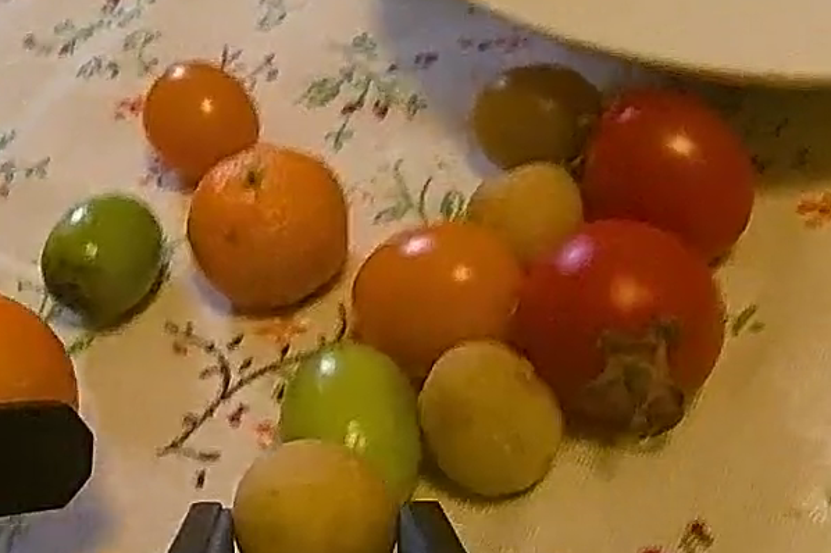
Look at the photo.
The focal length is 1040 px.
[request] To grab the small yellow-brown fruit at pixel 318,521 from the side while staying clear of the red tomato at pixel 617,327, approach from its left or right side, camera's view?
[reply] left
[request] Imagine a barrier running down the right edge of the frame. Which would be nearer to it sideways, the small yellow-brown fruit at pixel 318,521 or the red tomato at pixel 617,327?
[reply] the red tomato
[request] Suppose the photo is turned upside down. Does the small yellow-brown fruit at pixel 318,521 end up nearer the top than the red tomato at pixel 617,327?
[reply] yes
